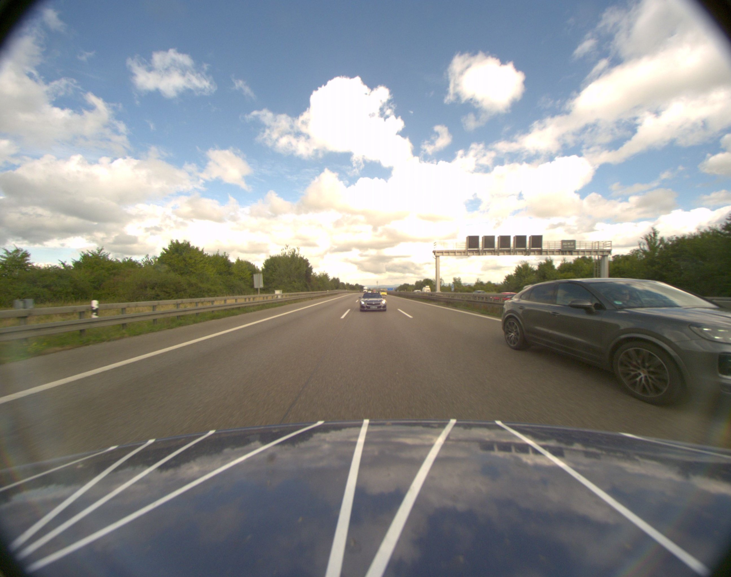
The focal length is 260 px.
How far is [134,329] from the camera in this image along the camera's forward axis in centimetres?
992

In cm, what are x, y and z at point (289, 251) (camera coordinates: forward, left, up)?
(4392, 1328, 678)

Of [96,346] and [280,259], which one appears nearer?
[96,346]

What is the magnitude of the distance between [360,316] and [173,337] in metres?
9.06

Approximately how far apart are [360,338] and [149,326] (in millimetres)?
9331

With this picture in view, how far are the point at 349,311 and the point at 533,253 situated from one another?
25525 mm

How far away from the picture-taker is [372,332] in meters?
9.67

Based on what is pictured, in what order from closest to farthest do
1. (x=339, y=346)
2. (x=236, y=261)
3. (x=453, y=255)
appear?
(x=339, y=346) → (x=453, y=255) → (x=236, y=261)

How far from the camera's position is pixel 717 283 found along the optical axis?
82.5 ft

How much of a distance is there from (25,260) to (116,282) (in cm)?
626

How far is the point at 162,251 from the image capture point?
92.2 ft

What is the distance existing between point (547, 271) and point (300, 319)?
5053 centimetres

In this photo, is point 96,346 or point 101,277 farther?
point 101,277

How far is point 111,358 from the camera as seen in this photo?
21.4 feet

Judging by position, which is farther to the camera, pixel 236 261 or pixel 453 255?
pixel 236 261

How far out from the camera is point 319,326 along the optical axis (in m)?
11.6

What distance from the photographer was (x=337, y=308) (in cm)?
2139

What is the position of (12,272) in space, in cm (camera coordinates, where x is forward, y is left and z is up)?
(2302, 3176, 173)

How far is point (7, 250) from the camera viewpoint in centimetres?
2298

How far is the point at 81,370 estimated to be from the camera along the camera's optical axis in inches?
219

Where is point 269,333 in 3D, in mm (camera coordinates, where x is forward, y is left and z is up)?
(9813, 3724, -1619)

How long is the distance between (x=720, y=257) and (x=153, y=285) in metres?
52.2

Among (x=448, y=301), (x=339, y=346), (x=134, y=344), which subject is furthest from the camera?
(x=448, y=301)
